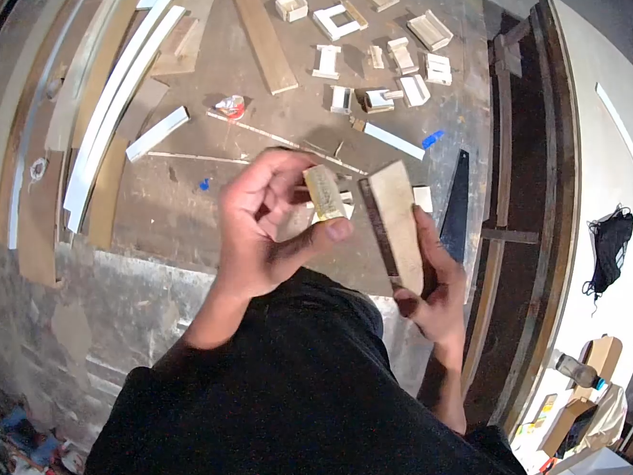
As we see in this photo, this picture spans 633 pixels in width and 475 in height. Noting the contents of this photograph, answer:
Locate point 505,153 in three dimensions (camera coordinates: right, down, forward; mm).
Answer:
(981, -426, 1267)

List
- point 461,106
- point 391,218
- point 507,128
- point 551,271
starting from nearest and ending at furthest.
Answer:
point 391,218 → point 461,106 → point 551,271 → point 507,128

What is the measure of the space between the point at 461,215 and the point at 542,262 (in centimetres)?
55.9

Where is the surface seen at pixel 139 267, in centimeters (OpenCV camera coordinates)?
(-88.8, 16.3, 129.6)

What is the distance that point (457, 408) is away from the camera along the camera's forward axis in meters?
0.342

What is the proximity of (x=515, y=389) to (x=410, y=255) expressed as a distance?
108.6 centimetres

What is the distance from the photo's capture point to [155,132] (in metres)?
0.615

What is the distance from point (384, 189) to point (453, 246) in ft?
1.671

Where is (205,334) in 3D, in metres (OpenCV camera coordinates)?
(-0.111, 0.098, 0.271)

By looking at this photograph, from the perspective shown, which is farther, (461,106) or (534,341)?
(534,341)

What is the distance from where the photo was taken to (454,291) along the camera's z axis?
0.920ft

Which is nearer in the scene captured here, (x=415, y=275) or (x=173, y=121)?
(x=415, y=275)

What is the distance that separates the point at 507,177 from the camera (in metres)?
1.247

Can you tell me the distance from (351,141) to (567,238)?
32.36 inches

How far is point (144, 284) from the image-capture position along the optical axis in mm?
1317

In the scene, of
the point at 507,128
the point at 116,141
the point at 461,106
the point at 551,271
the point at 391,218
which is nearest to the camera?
the point at 391,218

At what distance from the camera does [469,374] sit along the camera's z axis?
130.4 cm

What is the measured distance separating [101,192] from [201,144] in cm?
30.6

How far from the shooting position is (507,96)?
1186 millimetres

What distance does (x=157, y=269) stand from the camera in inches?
51.27

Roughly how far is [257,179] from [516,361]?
1230mm

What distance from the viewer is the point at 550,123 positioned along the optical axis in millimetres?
855

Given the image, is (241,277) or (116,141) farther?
(116,141)
